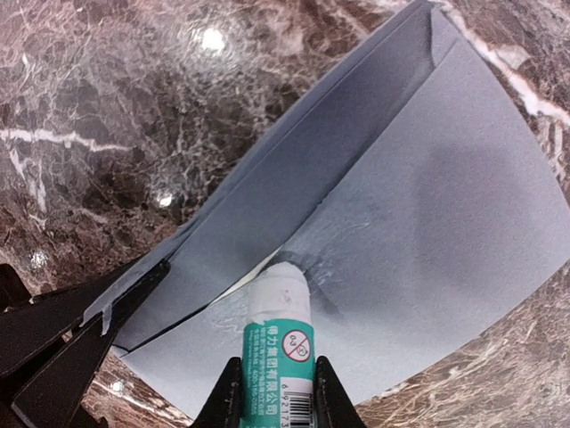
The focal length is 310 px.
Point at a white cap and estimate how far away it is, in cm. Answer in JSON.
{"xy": [280, 296], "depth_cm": 9.3}
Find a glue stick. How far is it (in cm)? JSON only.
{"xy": [278, 333], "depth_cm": 8.4}
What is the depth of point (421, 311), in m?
0.103
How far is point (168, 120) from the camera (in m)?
0.101
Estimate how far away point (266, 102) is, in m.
0.093
